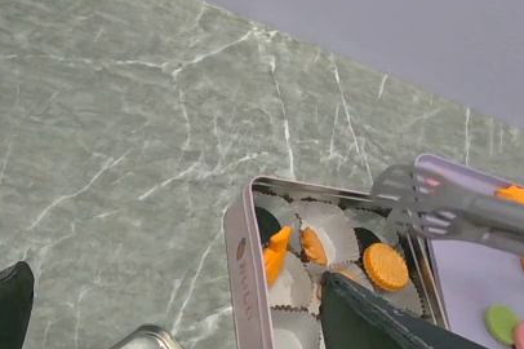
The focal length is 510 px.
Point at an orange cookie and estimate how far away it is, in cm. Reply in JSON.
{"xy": [386, 269], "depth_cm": 47.4}
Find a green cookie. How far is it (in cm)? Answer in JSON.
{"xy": [501, 319], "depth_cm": 54.1}
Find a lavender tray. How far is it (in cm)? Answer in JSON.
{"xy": [475, 275], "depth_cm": 57.3}
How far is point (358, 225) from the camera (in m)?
0.517
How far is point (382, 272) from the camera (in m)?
0.471
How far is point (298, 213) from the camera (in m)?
0.497
